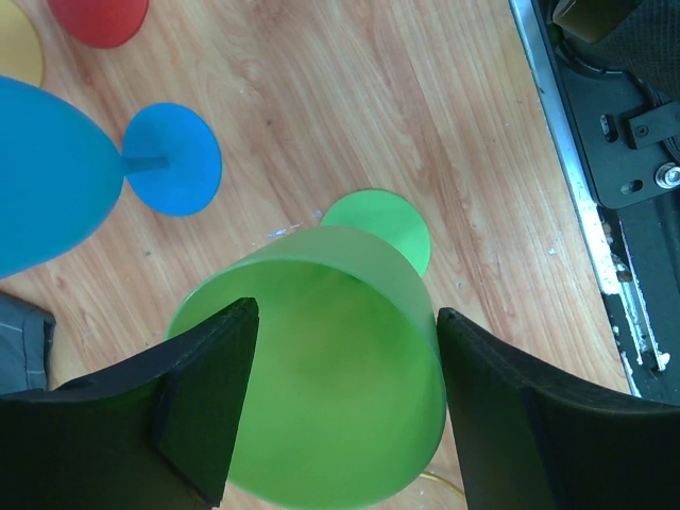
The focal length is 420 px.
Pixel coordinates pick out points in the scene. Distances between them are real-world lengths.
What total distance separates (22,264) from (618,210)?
11.49 inches

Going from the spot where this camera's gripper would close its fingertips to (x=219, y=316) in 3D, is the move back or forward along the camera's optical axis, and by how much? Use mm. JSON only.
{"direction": "back", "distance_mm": 26}

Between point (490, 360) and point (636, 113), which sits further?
point (636, 113)

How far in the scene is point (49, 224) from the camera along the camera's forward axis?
0.499 feet

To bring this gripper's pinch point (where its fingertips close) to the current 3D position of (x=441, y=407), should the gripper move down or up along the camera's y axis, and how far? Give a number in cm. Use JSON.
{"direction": "down", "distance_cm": 2.5}

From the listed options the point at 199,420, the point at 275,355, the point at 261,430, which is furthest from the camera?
the point at 275,355

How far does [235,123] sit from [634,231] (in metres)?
0.251

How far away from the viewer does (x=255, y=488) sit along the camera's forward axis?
131mm

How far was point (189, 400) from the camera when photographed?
87 millimetres

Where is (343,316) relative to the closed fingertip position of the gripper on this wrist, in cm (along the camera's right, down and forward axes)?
(-0.1, 1.1, 6.7)

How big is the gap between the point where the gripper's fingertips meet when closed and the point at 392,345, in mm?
55

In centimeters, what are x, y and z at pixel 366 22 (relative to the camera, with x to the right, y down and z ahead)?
(1.1, -13.4, 23.4)

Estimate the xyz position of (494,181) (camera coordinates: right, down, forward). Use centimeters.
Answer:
(8.8, -4.6, 24.5)

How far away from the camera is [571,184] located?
0.239 metres

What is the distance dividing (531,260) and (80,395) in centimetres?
24.7

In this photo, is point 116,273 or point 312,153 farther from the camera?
point 116,273

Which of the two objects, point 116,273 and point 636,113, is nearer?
point 636,113

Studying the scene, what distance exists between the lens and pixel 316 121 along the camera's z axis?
25.5 cm

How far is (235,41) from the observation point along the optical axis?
0.251 meters

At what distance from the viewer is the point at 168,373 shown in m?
0.081

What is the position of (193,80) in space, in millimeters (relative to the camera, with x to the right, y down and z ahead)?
(-97, -114, 262)

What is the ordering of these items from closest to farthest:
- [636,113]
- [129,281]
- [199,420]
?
[199,420], [636,113], [129,281]

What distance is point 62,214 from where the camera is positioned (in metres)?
0.157

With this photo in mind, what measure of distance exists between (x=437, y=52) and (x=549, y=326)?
181 mm

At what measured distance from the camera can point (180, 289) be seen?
0.309 m

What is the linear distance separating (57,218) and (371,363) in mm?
140

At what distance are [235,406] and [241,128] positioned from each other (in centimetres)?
19.5
